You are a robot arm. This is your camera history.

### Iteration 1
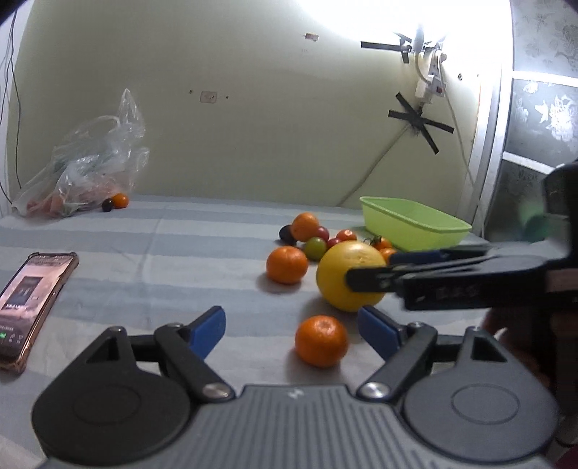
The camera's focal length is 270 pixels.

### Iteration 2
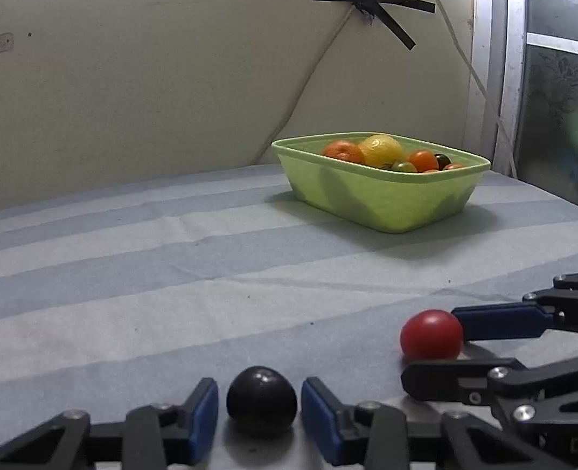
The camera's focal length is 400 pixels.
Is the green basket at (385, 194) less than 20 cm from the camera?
no

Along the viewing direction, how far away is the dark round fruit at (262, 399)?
13.4 cm

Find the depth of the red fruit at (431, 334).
16.8 cm

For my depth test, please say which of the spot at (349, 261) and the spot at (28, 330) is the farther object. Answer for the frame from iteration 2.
the spot at (349, 261)

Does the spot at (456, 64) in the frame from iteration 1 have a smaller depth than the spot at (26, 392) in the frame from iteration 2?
no

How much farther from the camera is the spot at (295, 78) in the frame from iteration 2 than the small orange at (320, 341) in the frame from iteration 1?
36.9 cm

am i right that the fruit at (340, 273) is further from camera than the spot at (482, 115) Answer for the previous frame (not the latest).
no

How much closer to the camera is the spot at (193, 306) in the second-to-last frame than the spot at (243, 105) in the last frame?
31.2 cm

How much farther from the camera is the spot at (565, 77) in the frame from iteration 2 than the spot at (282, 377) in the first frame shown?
35.8 cm

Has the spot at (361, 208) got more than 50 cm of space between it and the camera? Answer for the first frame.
yes

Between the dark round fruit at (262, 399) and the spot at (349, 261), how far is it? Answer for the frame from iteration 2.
15.1 cm

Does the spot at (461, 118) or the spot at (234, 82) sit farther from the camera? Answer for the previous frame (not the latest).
the spot at (461, 118)

